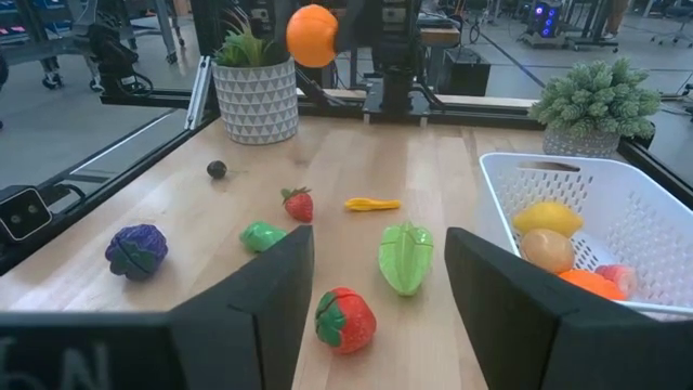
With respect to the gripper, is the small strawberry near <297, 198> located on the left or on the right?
My answer: left.

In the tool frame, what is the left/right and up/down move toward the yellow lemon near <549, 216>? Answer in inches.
The sideways and vertical offset from the gripper's axis to the yellow lemon near <549, 216> is 7.6 in to the right and 3.5 in down.

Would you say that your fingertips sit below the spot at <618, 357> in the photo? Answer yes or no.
No.

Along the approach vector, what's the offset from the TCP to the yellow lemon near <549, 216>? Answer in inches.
8.8 in along the approach axis.

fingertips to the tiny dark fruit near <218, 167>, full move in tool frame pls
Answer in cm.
In the end effector's own frame, reaching the tiny dark fruit near <218, 167> takes a move of 18.4 cm to the left, 8.0 cm down and 36.7 cm forward.

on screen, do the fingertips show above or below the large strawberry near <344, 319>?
In the picture, the fingertips are above the large strawberry near <344, 319>.

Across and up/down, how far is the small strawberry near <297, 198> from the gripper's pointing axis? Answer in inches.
To line the gripper up with the small strawberry near <297, 198> in its own frame, it should move 2.6 in to the left and 3.6 in down.

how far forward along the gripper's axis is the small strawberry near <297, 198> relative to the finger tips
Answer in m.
0.276 m forward.

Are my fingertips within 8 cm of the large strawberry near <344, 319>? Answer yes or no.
No.

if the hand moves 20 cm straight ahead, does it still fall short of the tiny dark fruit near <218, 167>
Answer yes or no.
Yes.

